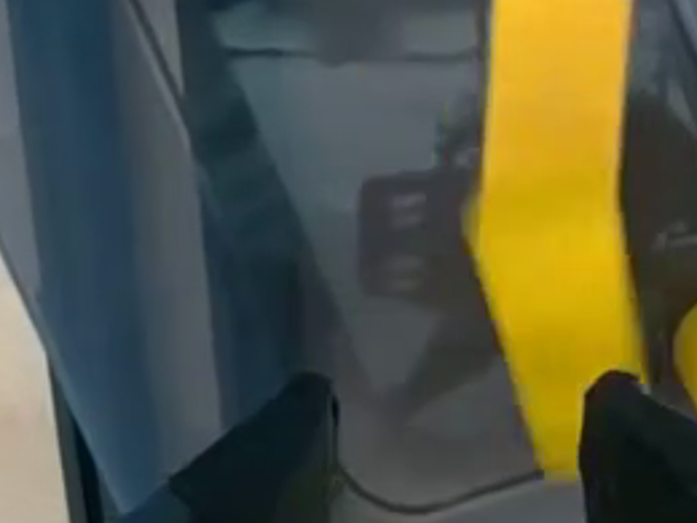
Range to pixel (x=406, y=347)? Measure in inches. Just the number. 9.1
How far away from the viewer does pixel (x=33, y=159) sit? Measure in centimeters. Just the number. 23.8
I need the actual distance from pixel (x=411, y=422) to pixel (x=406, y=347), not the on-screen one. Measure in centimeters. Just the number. 2.1
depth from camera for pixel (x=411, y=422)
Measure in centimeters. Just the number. 23.4
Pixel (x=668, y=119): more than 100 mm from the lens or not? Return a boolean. true
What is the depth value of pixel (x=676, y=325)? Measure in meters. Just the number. 0.205
